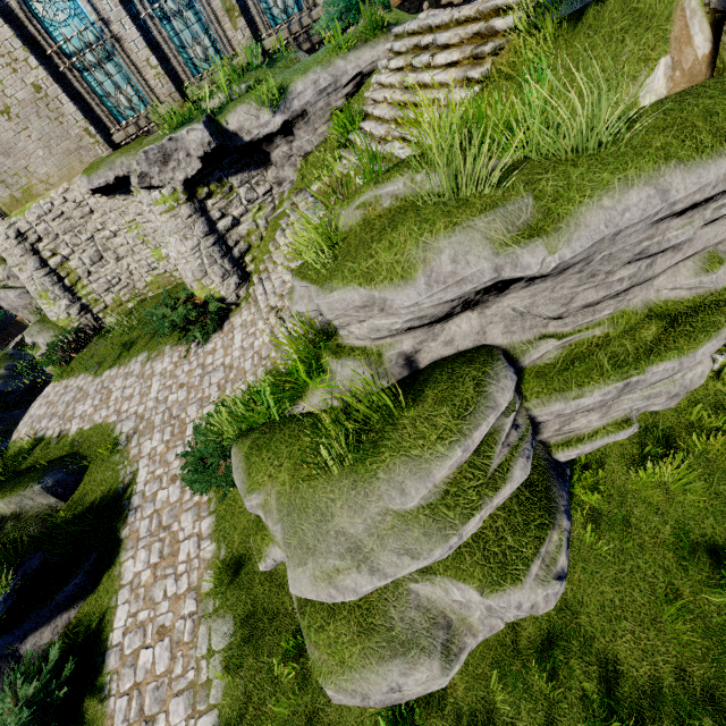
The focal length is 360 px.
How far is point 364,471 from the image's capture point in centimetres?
350

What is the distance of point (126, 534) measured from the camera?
7.34 m

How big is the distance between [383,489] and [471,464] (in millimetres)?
883

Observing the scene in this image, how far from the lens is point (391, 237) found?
3.62 meters

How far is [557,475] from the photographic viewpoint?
4.20 metres

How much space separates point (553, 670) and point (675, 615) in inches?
57.3

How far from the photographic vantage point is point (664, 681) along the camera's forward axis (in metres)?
3.72

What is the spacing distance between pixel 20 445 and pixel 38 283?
21.1 ft

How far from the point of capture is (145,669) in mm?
5594

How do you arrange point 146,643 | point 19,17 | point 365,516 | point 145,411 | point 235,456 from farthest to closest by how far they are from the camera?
point 19,17 → point 145,411 → point 146,643 → point 235,456 → point 365,516

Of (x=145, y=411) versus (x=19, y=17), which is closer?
(x=145, y=411)

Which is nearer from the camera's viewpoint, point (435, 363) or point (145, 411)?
point (435, 363)

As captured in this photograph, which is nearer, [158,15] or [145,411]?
[145,411]

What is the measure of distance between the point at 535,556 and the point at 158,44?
1646cm

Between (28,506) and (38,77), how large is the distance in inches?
486

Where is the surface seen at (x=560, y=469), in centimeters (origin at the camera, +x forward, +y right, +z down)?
(434, 237, 127)

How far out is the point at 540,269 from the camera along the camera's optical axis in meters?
3.38

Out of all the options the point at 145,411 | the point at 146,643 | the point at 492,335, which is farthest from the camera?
the point at 145,411

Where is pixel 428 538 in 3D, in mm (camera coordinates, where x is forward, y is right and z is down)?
(3303, 593, 1595)

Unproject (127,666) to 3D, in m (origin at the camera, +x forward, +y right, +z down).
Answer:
(5.73, -3.72, 4.79)

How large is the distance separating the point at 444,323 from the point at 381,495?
79.8 inches

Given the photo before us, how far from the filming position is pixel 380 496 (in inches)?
135

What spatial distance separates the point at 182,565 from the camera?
643cm
